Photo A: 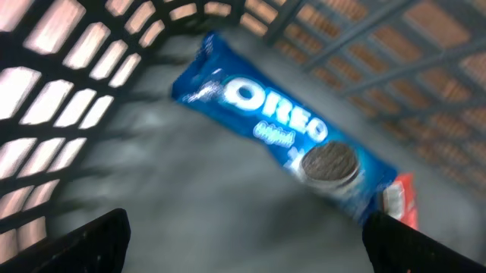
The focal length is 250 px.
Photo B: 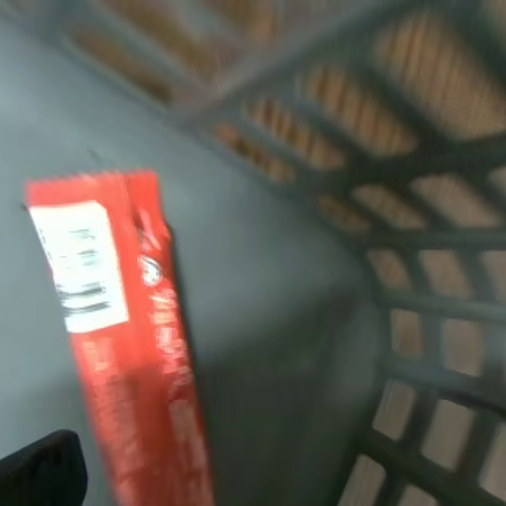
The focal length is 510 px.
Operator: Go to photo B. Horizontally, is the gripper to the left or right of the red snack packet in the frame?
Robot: right
